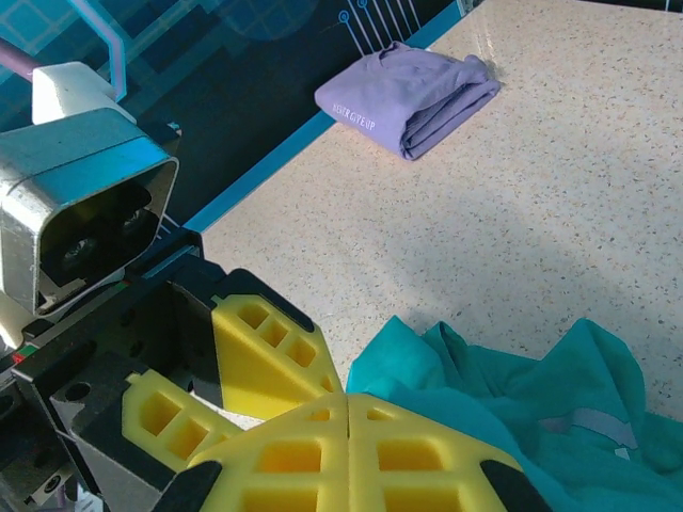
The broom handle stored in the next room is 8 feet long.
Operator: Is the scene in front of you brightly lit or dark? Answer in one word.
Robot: Bright
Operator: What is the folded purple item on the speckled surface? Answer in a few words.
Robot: A folded garment
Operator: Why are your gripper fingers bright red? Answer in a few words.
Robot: They're yellow, not red.
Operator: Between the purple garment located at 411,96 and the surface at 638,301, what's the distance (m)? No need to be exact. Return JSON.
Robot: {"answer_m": 0.33}
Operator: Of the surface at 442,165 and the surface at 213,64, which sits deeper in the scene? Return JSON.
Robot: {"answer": "surface at 213,64"}
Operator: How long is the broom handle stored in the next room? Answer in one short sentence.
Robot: The broom handle is 8 feet long.
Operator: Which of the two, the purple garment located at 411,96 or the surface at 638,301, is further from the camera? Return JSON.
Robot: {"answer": "purple garment located at 411,96"}
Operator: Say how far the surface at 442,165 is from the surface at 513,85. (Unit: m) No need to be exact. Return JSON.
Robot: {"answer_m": 0.14}
